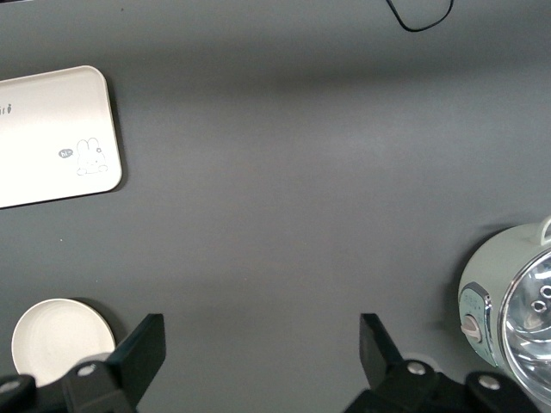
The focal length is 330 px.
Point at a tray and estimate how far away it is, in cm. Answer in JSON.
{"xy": [51, 137], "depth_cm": 60.0}
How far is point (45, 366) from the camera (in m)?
0.631
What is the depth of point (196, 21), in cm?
56.8
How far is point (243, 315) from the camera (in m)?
0.602
